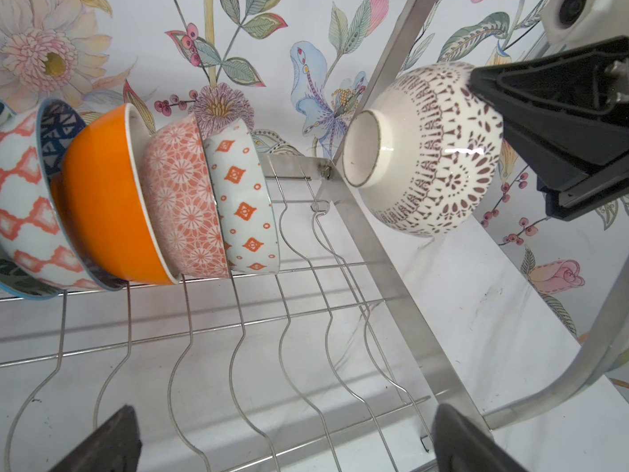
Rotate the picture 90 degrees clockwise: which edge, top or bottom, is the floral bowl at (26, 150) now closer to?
top
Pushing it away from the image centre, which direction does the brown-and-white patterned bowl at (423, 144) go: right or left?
right
